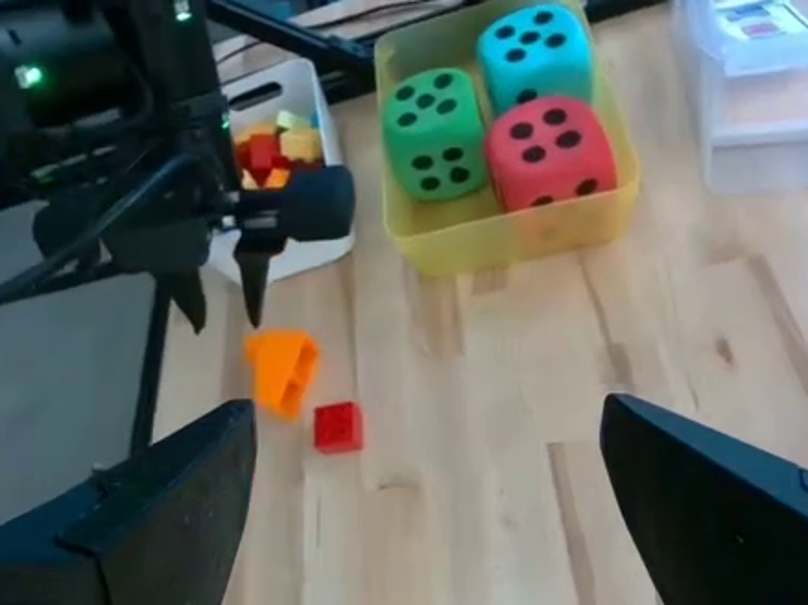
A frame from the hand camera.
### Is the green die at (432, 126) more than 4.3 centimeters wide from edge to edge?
Yes.

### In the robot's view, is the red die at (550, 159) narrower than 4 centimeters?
No.

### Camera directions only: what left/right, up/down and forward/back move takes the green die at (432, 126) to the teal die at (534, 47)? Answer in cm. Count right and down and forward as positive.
[+8, -7, +1]

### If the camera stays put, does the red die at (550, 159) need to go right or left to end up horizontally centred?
left

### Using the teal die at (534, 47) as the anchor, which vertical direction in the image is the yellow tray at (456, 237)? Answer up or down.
down

